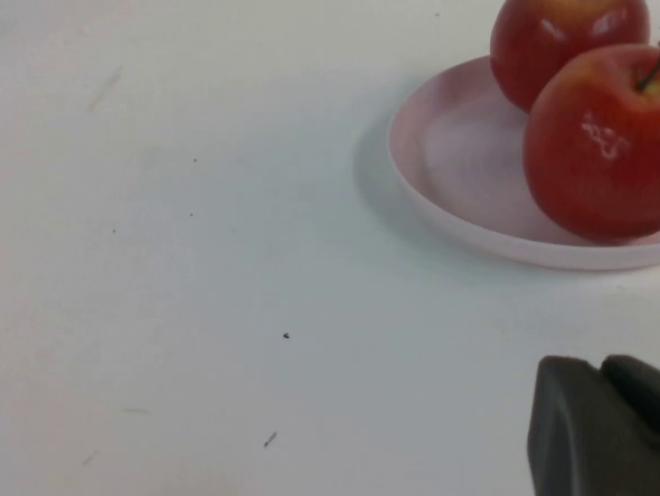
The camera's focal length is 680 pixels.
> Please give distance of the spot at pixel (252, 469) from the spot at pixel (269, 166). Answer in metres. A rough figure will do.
0.19 m
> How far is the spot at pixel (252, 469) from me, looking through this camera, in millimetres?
238 mm
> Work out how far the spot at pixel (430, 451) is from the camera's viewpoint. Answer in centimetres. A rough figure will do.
24 cm
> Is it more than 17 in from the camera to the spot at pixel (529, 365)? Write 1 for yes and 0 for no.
0
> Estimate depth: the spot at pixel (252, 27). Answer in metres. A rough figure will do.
0.53 m
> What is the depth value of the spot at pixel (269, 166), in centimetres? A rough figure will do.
38 cm
